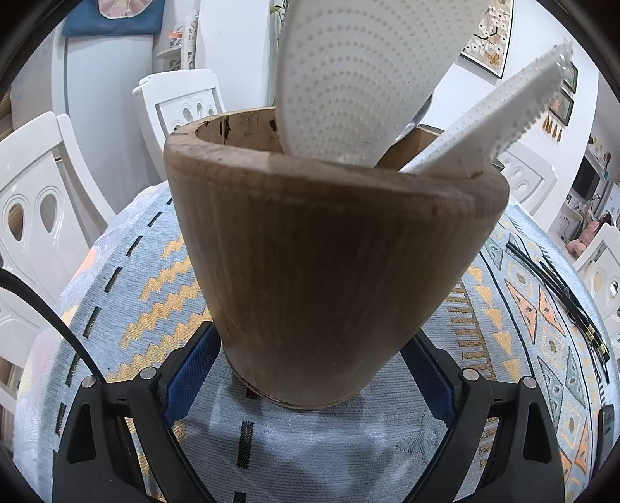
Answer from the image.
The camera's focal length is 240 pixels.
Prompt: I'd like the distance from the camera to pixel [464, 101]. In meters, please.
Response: 0.790 meters

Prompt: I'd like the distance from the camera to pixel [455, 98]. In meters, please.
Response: 0.792 meters

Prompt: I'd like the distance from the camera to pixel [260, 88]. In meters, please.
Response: 0.727 meters

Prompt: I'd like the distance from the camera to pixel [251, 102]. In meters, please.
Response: 0.763 meters

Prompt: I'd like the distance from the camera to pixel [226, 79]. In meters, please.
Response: 0.680 meters

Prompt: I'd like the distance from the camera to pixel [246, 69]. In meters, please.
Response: 0.663 meters

